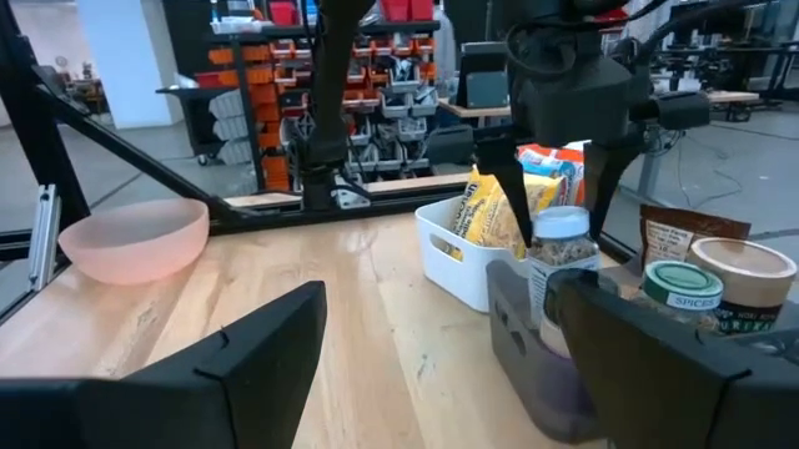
> Which way to the seasoning jar at (681,291) from the tool tip, left or right?
right
> Do you know how far the fingertips are from the white bin at (458,276)?
about 33 cm
> What's the approach distance from the fingertips to the seasoning jar at (681,291)?
about 13 cm
